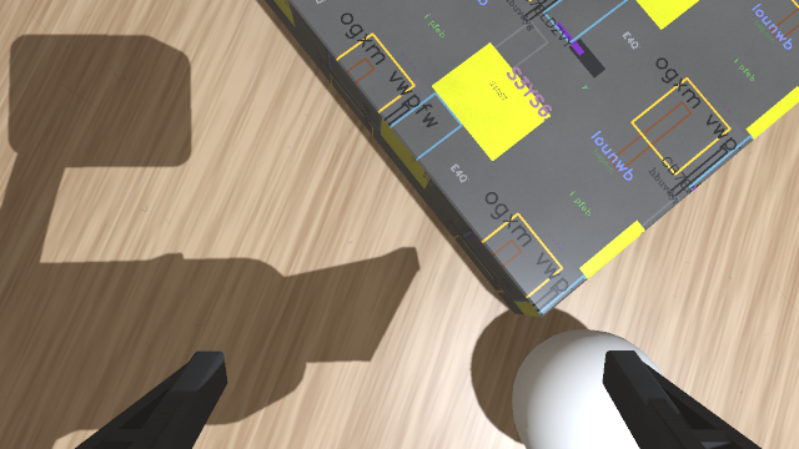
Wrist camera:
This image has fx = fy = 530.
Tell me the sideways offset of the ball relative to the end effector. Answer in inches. right: 2.1
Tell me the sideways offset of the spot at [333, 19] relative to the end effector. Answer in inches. left: 1.2
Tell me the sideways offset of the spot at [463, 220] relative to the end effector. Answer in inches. right: 0.7
